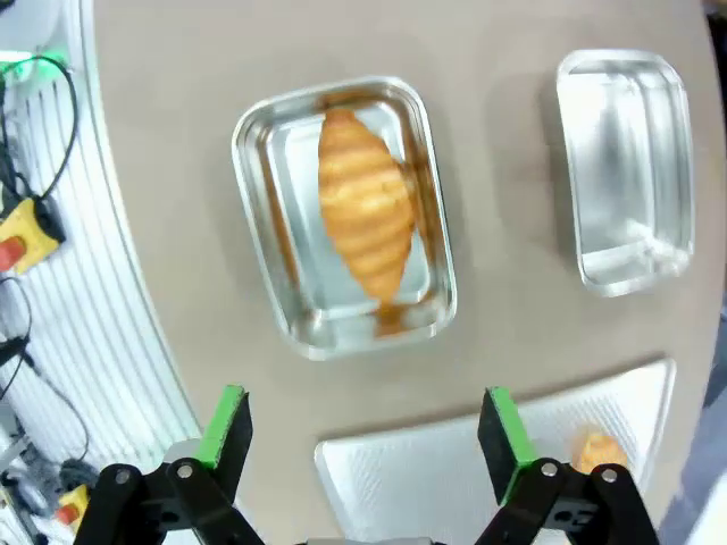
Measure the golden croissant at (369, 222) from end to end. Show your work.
True span: about 14.8 cm
Endpoints: (347, 110), (385, 302)
Apparent span = sqrt((385 - 347)^2 + (302 - 110)^2) = 196 px
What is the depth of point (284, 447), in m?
0.394
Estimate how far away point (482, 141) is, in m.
0.304
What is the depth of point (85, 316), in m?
0.498
